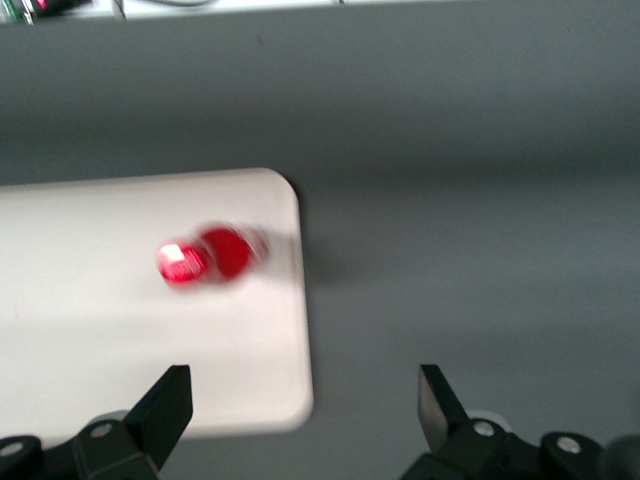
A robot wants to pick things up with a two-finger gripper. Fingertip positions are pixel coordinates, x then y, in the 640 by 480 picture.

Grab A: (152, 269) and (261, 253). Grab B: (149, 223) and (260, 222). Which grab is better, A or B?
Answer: A

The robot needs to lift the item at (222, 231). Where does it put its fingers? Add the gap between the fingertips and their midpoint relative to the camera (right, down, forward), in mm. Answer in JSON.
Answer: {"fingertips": [[210, 215], [210, 297]], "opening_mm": 60, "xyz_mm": [-82, 12, 278]}

